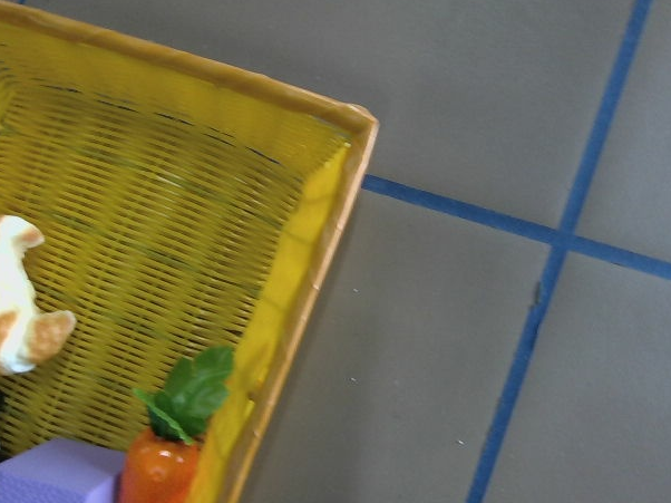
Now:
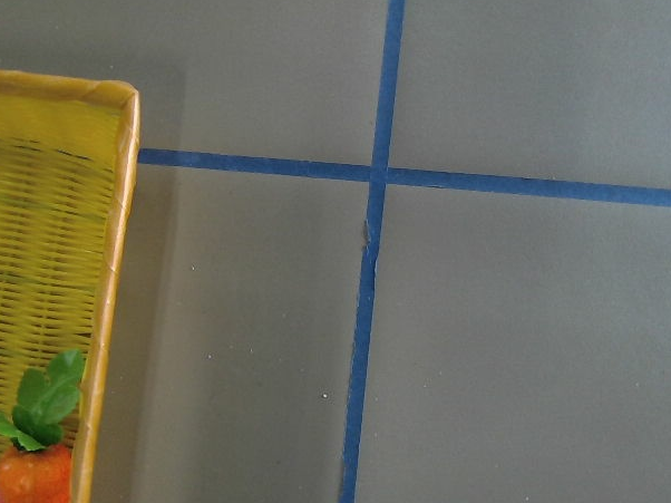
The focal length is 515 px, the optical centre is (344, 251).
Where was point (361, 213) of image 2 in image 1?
[536, 273]
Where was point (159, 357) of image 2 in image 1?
[303, 370]
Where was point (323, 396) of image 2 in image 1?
[458, 444]
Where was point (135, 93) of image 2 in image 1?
[374, 121]
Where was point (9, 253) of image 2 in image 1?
[177, 238]
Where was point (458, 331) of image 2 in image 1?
[607, 410]
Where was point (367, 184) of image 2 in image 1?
[548, 246]
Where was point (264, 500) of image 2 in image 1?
out of view
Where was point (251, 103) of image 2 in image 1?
[448, 141]
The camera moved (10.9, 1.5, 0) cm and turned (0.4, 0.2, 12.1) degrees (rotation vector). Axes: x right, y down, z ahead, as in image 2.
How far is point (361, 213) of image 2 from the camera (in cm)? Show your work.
In image 1: (536, 273)
Lens distortion: small
With the camera's turn undone = (536, 273) rotated by (-0.4, -0.2, -12.1) degrees = (535, 236)
Shift in x = 535 − 361 = 174 px
Pixels from centre = 535 − 344 = 191 px
Depth = (focal length × move right − pixels from centre × move ahead) / shift = (515 × 10.9 − 191 × 0) / 174 = (5613.5 − 0) / 174 = 5613.5 / 174 = 32.3 cm
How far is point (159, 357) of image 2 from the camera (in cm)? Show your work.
In image 1: (303, 370)
Lens distortion: small
With the camera's turn undone = (303, 370) rotated by (-0.4, -0.2, -12.1) degrees = (327, 380)
Shift in x = 327 − 159 = 168 px
Pixels from centre = 327 − 344 = -17 px
Depth = (focal length × move right − pixels from centre × move ahead) / shift = (515 × 10.9 − (-17) × 0) / 168 = (5613.5 − 0) / 168 = 5613.5 / 168 = 33.4 cm
